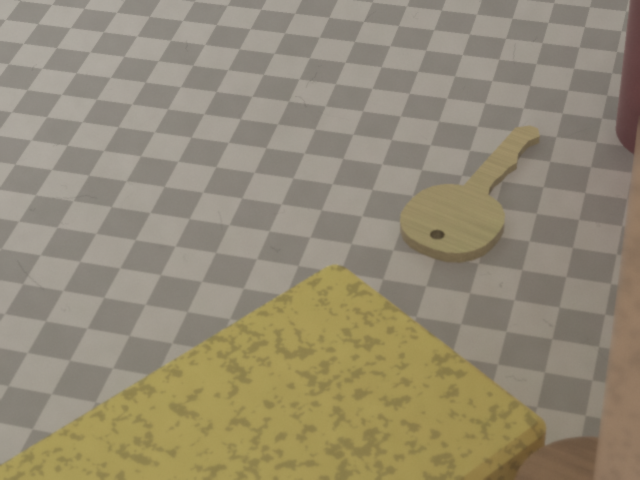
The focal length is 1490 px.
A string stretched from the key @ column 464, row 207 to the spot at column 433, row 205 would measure 0.8cm.
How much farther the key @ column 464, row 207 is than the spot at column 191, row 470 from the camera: 10.0cm.
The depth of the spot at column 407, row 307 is 38.1cm.
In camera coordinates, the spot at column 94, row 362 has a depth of 37.1cm.
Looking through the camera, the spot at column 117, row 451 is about 30.8cm away.
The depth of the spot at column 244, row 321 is 33.5cm.
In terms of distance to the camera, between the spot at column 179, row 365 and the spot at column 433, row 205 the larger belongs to the spot at column 433, row 205.
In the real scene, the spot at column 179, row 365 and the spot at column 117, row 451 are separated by 2.6cm, point to point.
